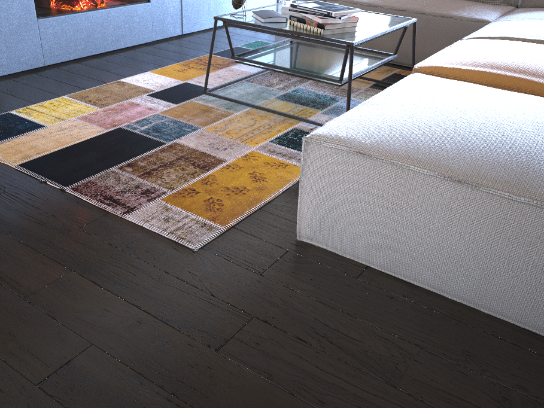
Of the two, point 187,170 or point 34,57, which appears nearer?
point 187,170

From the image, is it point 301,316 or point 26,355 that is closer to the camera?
point 26,355

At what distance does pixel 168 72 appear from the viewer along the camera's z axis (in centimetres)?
312

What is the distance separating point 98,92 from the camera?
2.74 meters

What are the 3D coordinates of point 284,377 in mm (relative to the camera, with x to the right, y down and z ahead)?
(28, 383, 1175)

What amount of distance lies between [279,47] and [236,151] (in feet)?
3.47

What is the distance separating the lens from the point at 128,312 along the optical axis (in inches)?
52.4

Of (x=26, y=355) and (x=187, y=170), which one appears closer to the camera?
(x=26, y=355)

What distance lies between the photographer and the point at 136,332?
1.27 m

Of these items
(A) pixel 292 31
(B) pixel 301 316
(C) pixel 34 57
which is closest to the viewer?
(B) pixel 301 316

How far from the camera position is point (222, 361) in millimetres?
1206

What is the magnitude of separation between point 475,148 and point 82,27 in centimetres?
265

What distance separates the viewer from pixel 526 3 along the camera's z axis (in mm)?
3607

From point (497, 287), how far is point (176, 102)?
185 centimetres

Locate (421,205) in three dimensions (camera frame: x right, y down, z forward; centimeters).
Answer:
(38, 0, 136)

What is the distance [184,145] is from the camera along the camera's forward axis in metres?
2.22

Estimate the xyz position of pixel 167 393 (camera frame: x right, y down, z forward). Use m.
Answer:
(-0.22, 0.40, 1.12)

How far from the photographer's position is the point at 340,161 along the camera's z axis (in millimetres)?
1455

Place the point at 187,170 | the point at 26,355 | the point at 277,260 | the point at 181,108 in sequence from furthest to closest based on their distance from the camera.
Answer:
the point at 181,108, the point at 187,170, the point at 277,260, the point at 26,355

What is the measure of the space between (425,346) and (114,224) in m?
1.00

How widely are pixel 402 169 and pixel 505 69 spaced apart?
0.98 m

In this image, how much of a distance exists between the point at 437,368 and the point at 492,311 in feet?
0.89

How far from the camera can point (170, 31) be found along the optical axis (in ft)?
12.6
